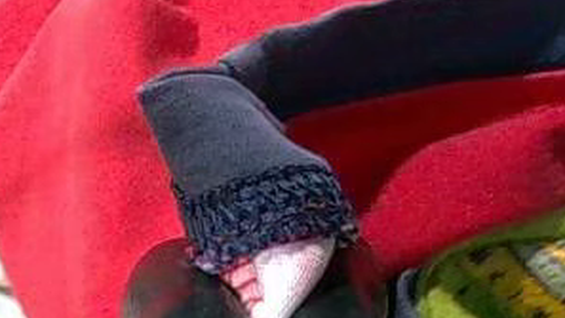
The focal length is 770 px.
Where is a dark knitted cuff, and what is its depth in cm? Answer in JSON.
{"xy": [288, 204], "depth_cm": 7.6}
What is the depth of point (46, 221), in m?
0.137
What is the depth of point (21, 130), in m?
0.146
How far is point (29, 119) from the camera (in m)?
0.145
